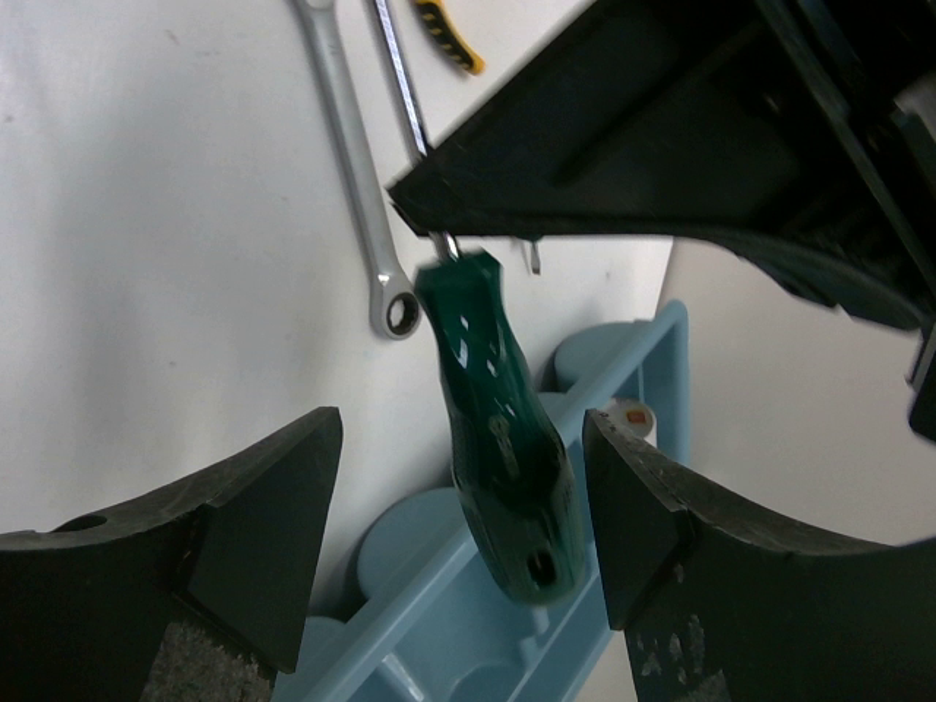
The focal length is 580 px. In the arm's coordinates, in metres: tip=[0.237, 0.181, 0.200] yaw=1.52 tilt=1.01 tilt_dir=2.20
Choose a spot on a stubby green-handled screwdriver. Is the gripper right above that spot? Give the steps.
Stubby green-handled screwdriver: pixel (512, 471)
Where the gripper would land: (458, 420)
Gap right in the picture ≈ 0.002 m
Gap up in the picture ≈ -0.010 m
Picture right, in the arm's axes = (cos(yaw), sin(yaw)) = (cos(1.52), sin(1.52)) = (0.051, 0.999)
Picture up, in the arm's axes = (-sin(yaw), cos(yaw)) = (-0.999, 0.051)
Move = gap right × picture right + gap up × picture up = 0.002 × (0.051, 0.999) + (-0.010) × (-0.999, 0.051) = (0.010, 0.001) m
Goal = tip + move = (0.237, 0.181) + (0.010, 0.001) = (0.247, 0.182) m
Length of the move = √(0.010² + 0.001²) = 0.010 m
Lined up (within 0.02 m)? 0.010 < 0.02, so yes
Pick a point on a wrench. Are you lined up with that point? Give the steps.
Wrench: pixel (395, 307)
Where the gripper would land: (458, 420)
Gap right in the picture ≈ 0.143 m (measured parallel to the ground, though from here the point appears left of the landing spot)
Gap up in the picture ≈ -0.026 m (measured parallel to the ground, though from here the point appears above the landing spot)
Picture right, in the arm's axes = (cos(yaw), sin(yaw)) = (cos(1.52), sin(1.52)) = (0.051, 0.999)
Picture up, in the arm's axes = (-sin(yaw), cos(yaw)) = (-0.999, 0.051)
Move = gap right × picture right + gap up × picture up = 0.143 × (0.051, 0.999) + (-0.026) × (-0.999, 0.051) = (0.033, 0.142) m
Goal = tip + move = (0.237, 0.181) + (0.033, 0.142) = (0.270, 0.323) m
Length of the move = √(0.033² + 0.142²) = 0.146 m
Lined up (within 0.02 m)? 0.146 ≥ 0.02, so no
